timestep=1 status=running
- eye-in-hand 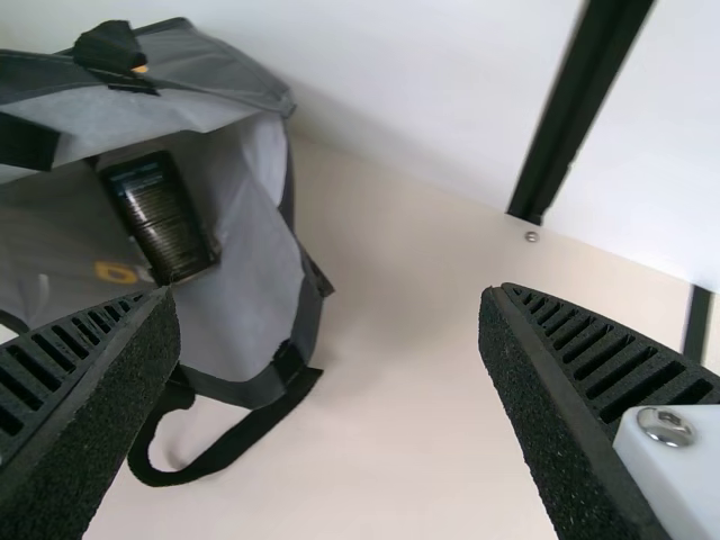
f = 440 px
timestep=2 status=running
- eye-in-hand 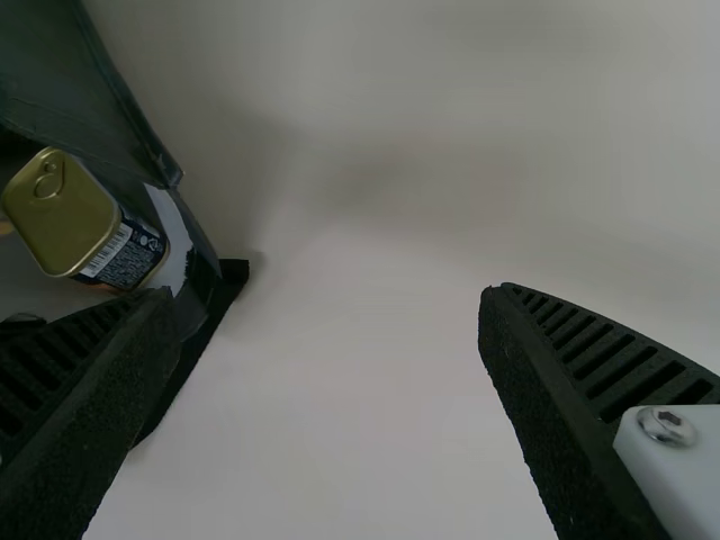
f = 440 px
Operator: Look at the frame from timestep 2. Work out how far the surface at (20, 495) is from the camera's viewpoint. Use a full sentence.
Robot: The camera sees the surface at (20, 495) at a depth of 61 millimetres.
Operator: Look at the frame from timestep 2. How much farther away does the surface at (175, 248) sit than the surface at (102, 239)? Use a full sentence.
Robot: Depth-wise, the surface at (175, 248) exceeds the surface at (102, 239) by 43 millimetres.
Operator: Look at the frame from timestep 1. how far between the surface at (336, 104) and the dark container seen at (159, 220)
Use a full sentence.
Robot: The surface at (336, 104) and the dark container seen at (159, 220) sit about 232 millimetres from each other.
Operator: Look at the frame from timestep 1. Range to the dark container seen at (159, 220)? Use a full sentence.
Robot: Looking through the camera, the dark container seen at (159, 220) is about 394 millimetres away.
